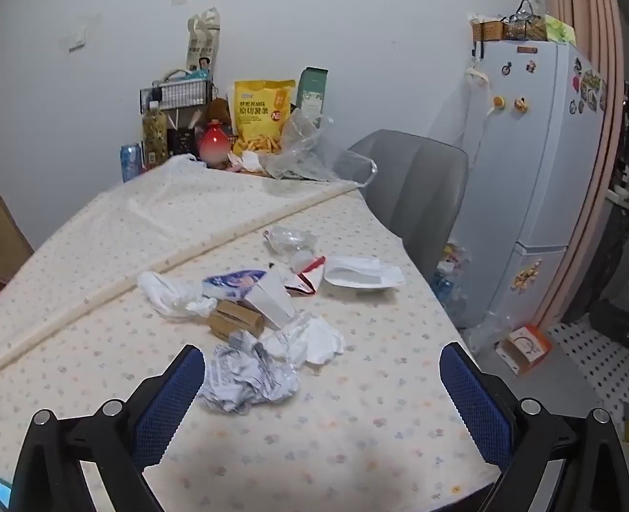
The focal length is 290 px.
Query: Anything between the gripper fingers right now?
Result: No, the fingers are wide open and not gripping anything.
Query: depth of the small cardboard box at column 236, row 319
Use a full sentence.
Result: The scene depth at the small cardboard box at column 236, row 319 is 27 cm.
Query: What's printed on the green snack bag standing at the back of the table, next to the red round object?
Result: That snack bag is yellow, not green, and it shows a picture of snack food with some lettering.
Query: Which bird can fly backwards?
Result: The hummingbird
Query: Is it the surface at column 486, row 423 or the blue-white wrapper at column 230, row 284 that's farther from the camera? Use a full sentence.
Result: Between the surface at column 486, row 423 and the blue-white wrapper at column 230, row 284, the object deeper in the scene is the blue-white wrapper at column 230, row 284.
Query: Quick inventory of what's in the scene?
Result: A table with a patterned cover, crumpled paper, wrappers, small boxes, a yellow snack bag, a bottle, a can, a grey chair and a fridge with magnets.
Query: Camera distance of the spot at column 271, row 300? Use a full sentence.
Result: Looking through the camera, the spot at column 271, row 300 is about 27 cm away.
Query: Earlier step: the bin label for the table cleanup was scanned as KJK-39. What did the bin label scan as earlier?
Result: The bin label scanned as KJK-39.
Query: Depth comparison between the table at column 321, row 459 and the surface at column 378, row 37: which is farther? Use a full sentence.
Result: From the camera's viewpoint, the farther of the table at column 321, row 459 and the surface at column 378, row 37 is the surface at column 378, row 37.
